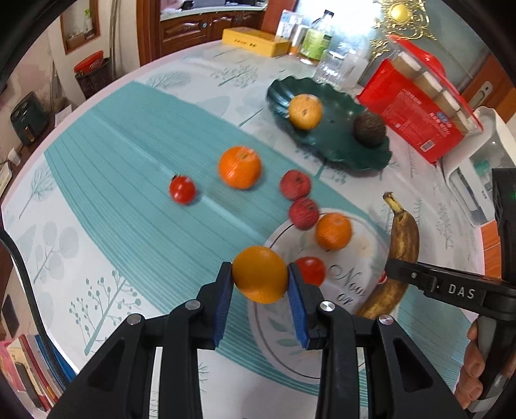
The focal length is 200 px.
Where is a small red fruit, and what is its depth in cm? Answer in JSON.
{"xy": [294, 184], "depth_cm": 20.2}
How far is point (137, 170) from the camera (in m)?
0.199
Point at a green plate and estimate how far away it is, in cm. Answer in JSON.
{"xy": [332, 139], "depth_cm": 28.0}
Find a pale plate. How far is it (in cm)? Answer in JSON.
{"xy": [355, 268], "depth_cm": 20.7}
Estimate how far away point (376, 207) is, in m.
0.252
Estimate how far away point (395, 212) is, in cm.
17.1
